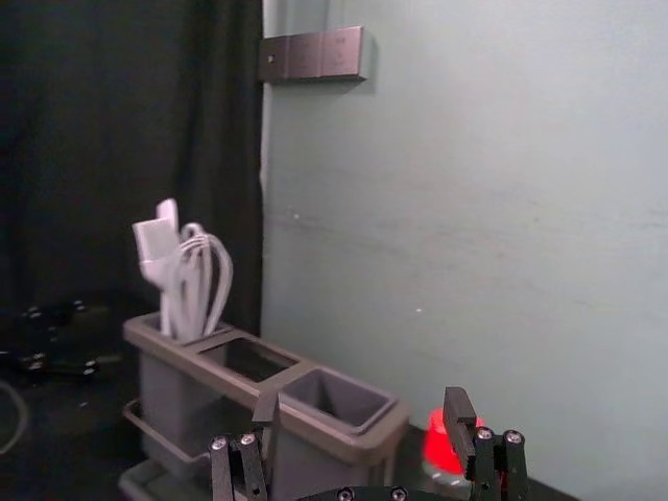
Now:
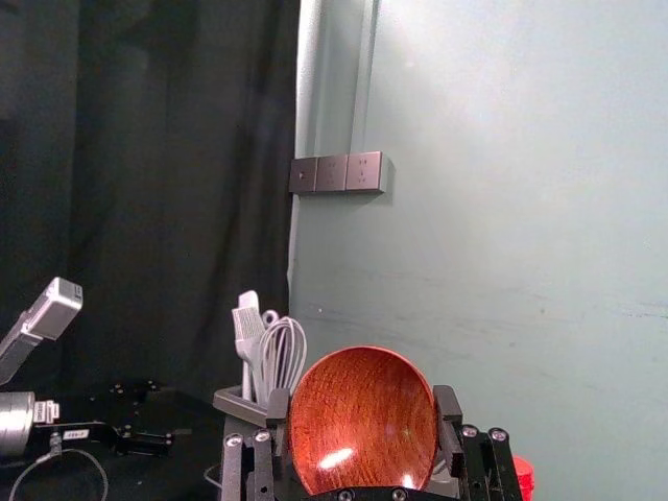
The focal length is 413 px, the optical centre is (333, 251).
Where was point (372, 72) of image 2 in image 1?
out of view
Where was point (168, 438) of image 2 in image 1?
[89, 367]
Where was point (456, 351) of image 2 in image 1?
[439, 261]
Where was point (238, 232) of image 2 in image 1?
[201, 128]
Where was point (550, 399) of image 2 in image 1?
[534, 312]
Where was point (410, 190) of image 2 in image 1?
[396, 76]
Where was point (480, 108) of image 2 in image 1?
out of view
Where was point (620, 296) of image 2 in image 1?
[627, 203]
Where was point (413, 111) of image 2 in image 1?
out of view
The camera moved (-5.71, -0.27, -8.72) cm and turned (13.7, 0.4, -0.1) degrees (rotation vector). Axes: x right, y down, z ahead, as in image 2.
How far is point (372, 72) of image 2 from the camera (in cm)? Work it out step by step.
Match in image 1: out of view, so can't triangulate
Estimated depth ~ 98.0 cm
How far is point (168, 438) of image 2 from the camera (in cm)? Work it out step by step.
Match in image 1: (89, 367)
Lens distortion: small
Corrected for the turn = (89, 367) rotated by (-13.7, -0.4, 0.1) degrees = (59, 484)
Parallax in x = 59 - 168 = -109 px
Pixels from centre = 59 - 333 = -274 px
Depth = (focal length * move right - pixels from centre * move ahead) / parallax = (413 * (-5.71) - (-274) * (-8.72)) / (-109) = (-2358.23 - 2389.28) / (-109) = -4747.51 / (-109) = 43.6 cm
